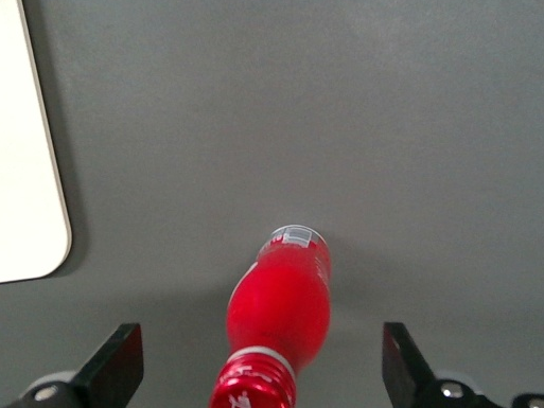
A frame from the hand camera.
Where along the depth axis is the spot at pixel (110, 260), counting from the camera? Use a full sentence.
In this image, the depth of the spot at pixel (110, 260) is roughly 33.4 centimeters.
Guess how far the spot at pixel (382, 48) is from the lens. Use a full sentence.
The spot at pixel (382, 48) appears at a camera distance of 28.6 centimeters.
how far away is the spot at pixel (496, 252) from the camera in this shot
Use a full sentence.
From the look of it, the spot at pixel (496, 252) is 29.7 centimeters from the camera.
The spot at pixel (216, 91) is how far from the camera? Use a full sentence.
The spot at pixel (216, 91) is at a depth of 30.4 centimeters.
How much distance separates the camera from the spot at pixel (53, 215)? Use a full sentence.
Measured from the camera, the spot at pixel (53, 215) is 33.2 centimeters away.
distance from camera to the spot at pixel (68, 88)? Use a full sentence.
In this image, the depth of the spot at pixel (68, 88) is roughly 31.8 centimeters.
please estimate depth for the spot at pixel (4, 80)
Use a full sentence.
From the viewpoint of this photo, the spot at pixel (4, 80) is 32.1 centimeters away.
